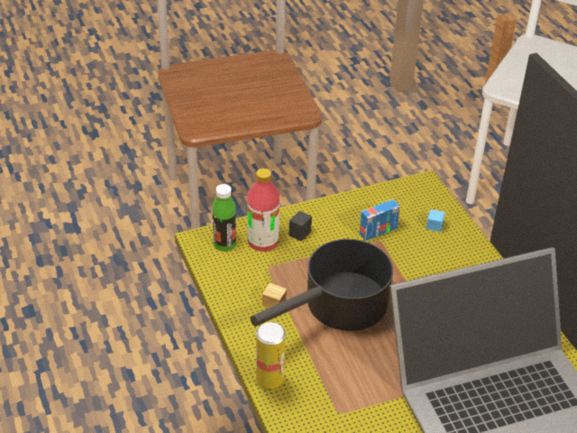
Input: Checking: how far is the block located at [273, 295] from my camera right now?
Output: About 6.7 ft
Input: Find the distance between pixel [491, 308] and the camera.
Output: About 6.3 ft
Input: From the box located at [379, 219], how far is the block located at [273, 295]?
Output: About 1.0 ft
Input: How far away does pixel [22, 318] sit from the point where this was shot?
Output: About 10.1 ft
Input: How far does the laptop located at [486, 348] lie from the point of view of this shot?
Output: About 6.4 ft
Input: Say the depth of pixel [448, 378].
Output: About 6.3 ft
